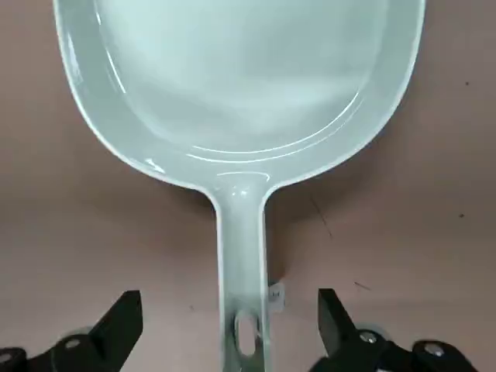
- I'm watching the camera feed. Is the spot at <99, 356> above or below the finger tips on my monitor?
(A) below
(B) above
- (A)
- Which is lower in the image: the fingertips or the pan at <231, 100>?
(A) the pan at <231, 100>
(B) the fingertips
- (B)
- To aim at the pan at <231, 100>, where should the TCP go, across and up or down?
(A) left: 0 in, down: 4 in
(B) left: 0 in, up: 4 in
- (B)
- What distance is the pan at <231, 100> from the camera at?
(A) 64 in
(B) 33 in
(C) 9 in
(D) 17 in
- (C)
